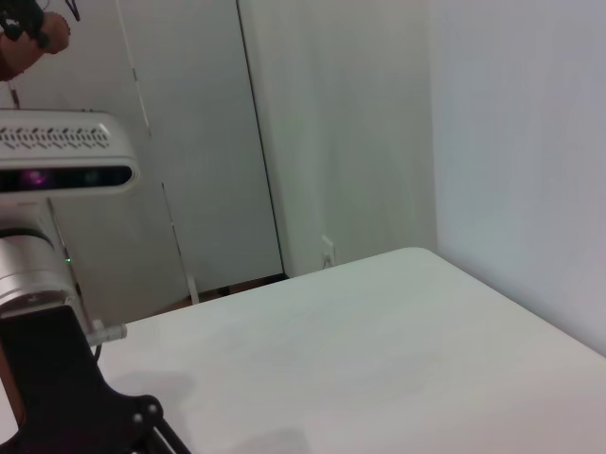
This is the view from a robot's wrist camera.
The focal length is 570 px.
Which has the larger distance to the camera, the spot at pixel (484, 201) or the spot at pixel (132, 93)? The spot at pixel (132, 93).
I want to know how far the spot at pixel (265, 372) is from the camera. Approx. 58.0 cm.
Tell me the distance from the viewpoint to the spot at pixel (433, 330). Approx. 61.8 cm.
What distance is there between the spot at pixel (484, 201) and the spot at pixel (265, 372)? Approx. 32.5 cm.
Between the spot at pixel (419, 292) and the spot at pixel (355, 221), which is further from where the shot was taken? The spot at pixel (355, 221).
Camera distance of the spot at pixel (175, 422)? Approx. 52.3 cm.
